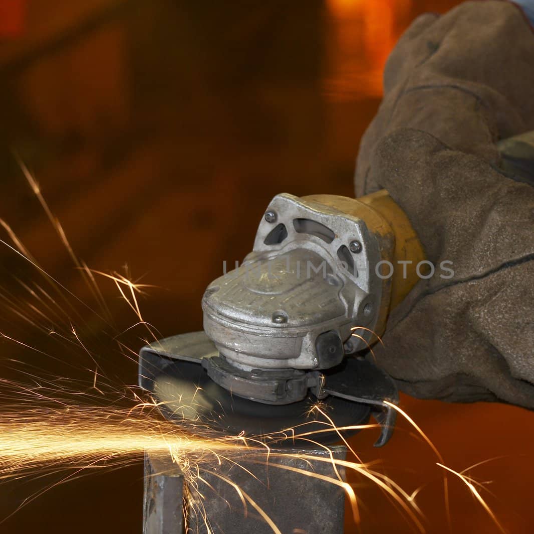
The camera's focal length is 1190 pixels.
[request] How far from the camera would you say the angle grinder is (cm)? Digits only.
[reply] 60.1
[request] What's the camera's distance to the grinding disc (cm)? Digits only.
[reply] 60.6
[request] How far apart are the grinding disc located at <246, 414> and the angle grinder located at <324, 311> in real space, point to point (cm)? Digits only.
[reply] 6.7
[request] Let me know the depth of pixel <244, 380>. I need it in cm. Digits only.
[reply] 59.7
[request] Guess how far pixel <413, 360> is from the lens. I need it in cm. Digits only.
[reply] 68.3
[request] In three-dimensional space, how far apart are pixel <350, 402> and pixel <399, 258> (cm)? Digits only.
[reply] 8.3
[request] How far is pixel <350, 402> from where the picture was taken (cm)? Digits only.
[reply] 64.0
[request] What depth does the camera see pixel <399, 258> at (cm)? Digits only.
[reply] 65.4
